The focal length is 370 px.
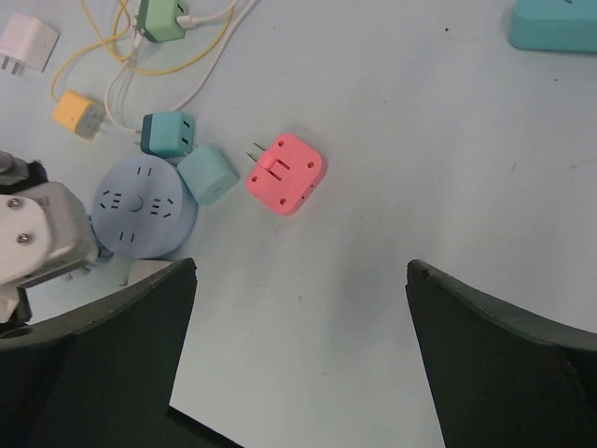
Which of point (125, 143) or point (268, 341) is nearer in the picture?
point (268, 341)

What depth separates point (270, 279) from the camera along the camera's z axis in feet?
1.066

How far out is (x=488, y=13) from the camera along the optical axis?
0.306m

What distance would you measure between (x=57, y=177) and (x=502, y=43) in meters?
0.482

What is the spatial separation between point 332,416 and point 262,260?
14.1 centimetres

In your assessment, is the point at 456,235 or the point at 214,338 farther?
the point at 214,338

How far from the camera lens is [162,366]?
4.56 inches

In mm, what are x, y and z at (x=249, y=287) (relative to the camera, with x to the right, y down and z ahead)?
(-48, 55, 330)

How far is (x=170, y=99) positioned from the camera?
0.395 meters

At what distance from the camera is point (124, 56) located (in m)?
0.425

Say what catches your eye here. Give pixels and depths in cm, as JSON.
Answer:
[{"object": "hub", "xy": [145, 206], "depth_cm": 34.2}, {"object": "pink plug", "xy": [284, 172], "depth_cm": 32.1}]

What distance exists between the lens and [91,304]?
0.097 meters

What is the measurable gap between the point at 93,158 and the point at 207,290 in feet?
0.711

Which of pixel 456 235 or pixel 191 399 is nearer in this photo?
pixel 456 235

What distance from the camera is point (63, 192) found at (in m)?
0.189

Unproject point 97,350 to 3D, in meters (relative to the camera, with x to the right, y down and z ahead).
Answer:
(-0.045, 0.027, 0.080)

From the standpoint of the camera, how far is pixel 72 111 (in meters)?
0.400

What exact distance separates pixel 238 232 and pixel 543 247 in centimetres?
24.9
